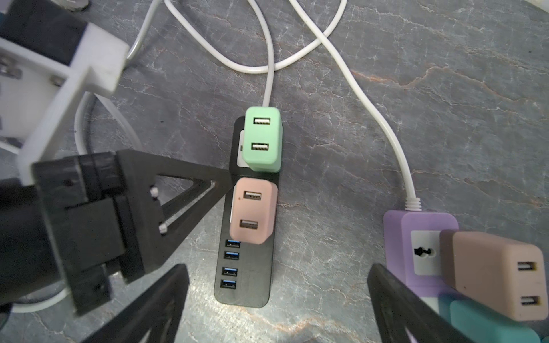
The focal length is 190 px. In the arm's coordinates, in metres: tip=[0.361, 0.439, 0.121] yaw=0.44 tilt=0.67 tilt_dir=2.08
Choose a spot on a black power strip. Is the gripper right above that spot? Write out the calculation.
Black power strip: at (252, 293)
Where the gripper would land: (280, 239)
Offset right in the picture ≈ -0.024 m
Offset up in the picture ≈ -0.037 m
Picture right, in the arm's axes = (cos(yaw), sin(yaw)) = (cos(0.44), sin(0.44)) = (0.905, 0.426)
Picture up, in the arm's axes = (-sin(yaw), cos(yaw)) = (-0.426, 0.905)
Move = offset right × picture right + offset up × picture up = -0.024 × (0.905, 0.426) + (-0.037) × (-0.426, 0.905) = (-0.006, -0.044) m
Target = tip + move = (0.361, 0.439) + (-0.006, -0.044) = (0.355, 0.395) m
Distance to move = √((-0.006)² + (-0.044)²) = 0.044 m
Lined up (within 0.02 m)? 0.044 ≥ 0.02, so no
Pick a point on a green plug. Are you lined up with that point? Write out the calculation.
Green plug: at (263, 139)
Where the gripper would land: (280, 239)
Offset right in the picture ≈ -0.010 m
Offset up in the picture ≈ 0.075 m
Picture right, in the arm's axes = (cos(yaw), sin(yaw)) = (cos(0.44), sin(0.44)) = (0.905, 0.426)
Picture up, in the arm's axes = (-sin(yaw), cos(yaw)) = (-0.426, 0.905)
Move = offset right × picture right + offset up × picture up = -0.010 × (0.905, 0.426) + 0.075 × (-0.426, 0.905) = (-0.041, 0.064) m
Target = tip + move = (0.361, 0.439) + (-0.041, 0.064) = (0.320, 0.503) m
Distance to move = √((-0.041)² + 0.064²) = 0.076 m
Lined up (within 0.02 m)? 0.076 ≥ 0.02, so no
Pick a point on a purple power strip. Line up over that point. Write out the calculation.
Purple power strip: at (397, 237)
Where the gripper would land: (280, 239)
Offset right in the picture ≈ 0.105 m
Offset up in the picture ≈ 0.006 m
Picture right, in the arm's axes = (cos(yaw), sin(yaw)) = (cos(0.44), sin(0.44)) = (0.905, 0.426)
Picture up, in the arm's axes = (-sin(yaw), cos(yaw)) = (-0.426, 0.905)
Move = offset right × picture right + offset up × picture up = 0.105 × (0.905, 0.426) + 0.006 × (-0.426, 0.905) = (0.092, 0.050) m
Target = tip + move = (0.361, 0.439) + (0.092, 0.050) = (0.453, 0.489) m
Distance to move = √(0.092² + 0.050²) = 0.105 m
Lined up before the move (within 0.02 m)? 0.105 ≥ 0.02, so no
